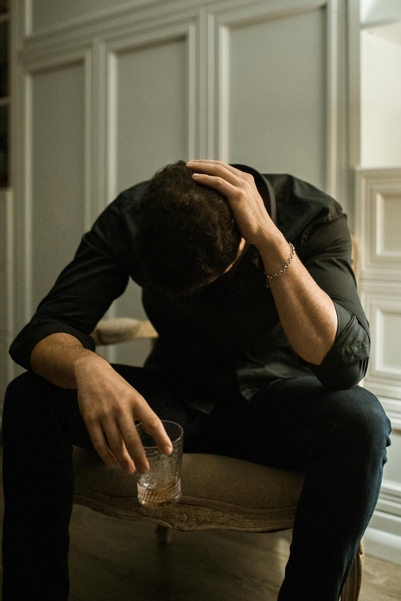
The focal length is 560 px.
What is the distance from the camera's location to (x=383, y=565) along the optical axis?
1.58m

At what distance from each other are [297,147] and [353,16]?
15.4 inches

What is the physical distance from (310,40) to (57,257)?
1.34 m

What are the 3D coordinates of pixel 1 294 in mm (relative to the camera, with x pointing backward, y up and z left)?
(-2628, 26, 927)

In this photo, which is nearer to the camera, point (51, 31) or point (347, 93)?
point (347, 93)

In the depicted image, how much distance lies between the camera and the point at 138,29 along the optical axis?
209cm

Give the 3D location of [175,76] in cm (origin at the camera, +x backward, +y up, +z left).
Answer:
(-204, 81, 9)

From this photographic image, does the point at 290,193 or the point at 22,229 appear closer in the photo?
the point at 290,193

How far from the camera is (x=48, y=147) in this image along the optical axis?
2.46 m

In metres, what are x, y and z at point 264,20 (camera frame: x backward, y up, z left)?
(-1.80, 0.90, -0.21)

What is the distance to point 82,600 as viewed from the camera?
4.37ft

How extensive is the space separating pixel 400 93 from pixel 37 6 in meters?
1.66

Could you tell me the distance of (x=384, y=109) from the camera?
5.56ft

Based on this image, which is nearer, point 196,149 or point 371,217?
point 371,217

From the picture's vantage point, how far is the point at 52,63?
7.86ft

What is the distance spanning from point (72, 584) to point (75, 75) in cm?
190

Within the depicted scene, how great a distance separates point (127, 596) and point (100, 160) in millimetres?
1570

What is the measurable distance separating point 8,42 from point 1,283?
1.13 meters

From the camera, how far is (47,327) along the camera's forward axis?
3.68 ft

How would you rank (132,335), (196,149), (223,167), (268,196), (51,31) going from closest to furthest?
1. (223,167)
2. (268,196)
3. (132,335)
4. (196,149)
5. (51,31)

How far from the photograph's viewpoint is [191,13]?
1946 millimetres

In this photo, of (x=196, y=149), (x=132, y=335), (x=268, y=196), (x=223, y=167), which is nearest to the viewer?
(x=223, y=167)

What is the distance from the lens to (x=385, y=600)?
1.38m
